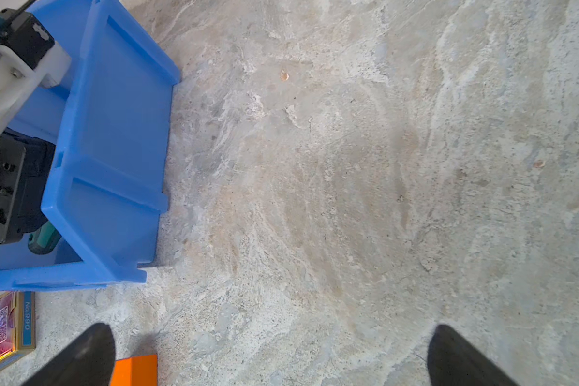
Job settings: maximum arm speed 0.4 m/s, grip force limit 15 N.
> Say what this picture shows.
A mottled grey surface with a blue plastic container on the left, an orange object at the bottom edge, and two dark gripper tips at the lower corners.
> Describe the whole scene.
A blue plastic container holding black and white parts sits at the left on a mottled grey, stone-like surface. Below it are part of a colourful printed box and an orange object, both cut off by the photo's edges. Dark, blurry gripper tips show at the bottom left and bottom right, and most of the surface is empty.
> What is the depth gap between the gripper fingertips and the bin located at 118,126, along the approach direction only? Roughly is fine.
About 0.19 meters.
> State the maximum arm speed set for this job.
The maximum arm speed is 0.4 m/s.
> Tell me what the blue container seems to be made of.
The blue container seems to be made of plastic.
